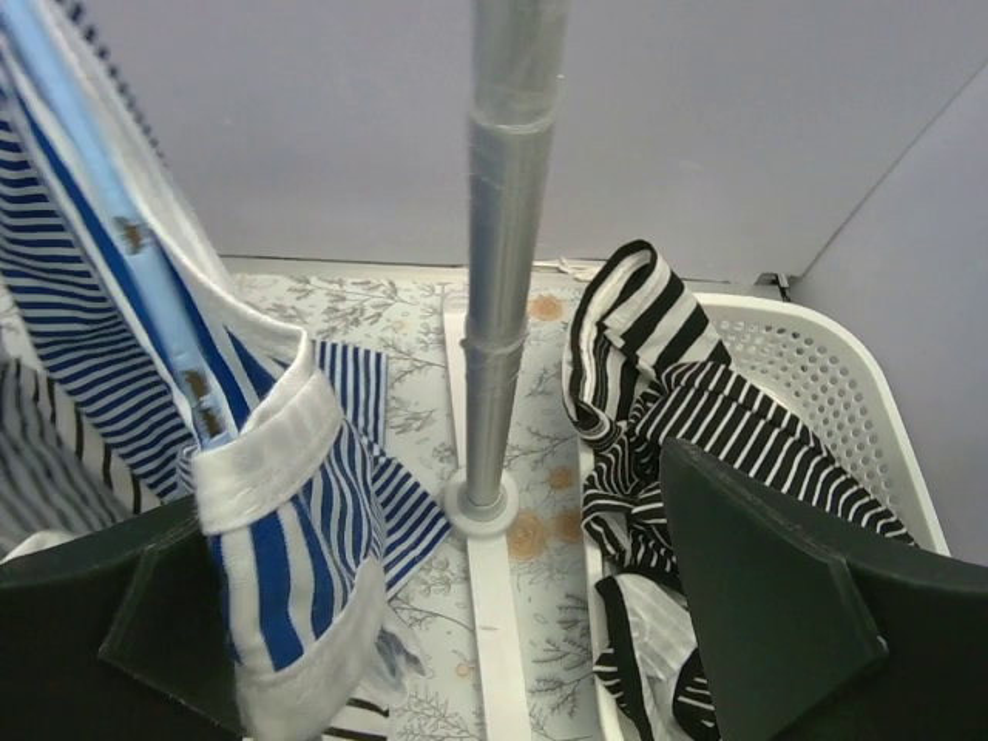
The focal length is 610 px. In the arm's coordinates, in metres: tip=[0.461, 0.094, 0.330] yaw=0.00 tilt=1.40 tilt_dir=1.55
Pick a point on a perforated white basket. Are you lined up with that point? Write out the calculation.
Perforated white basket: pixel (791, 351)
Where the gripper would land if lowered straight down: (449, 632)
Error right in the picture ≈ 0.271 m
Error up in the picture ≈ 0.213 m
Picture right, in the arm's axes = (cos(yaw), sin(yaw)) = (cos(0.00), sin(0.00)) = (1.000, 0.000)
Picture up, in the arm's axes = (-sin(yaw), cos(yaw)) = (0.000, 1.000)
Move = error right × picture right + error up × picture up = 0.271 × (1.000, 0.000) + 0.213 × (0.000, 1.000) = (0.271, 0.213) m
Goal = tip + move = (0.461, 0.094) + (0.271, 0.213) = (0.732, 0.307) m
Length of the move = √(0.271² + 0.213²) = 0.345 m
Lined up (within 0.02 m)? 0.345 ≥ 0.02, so no
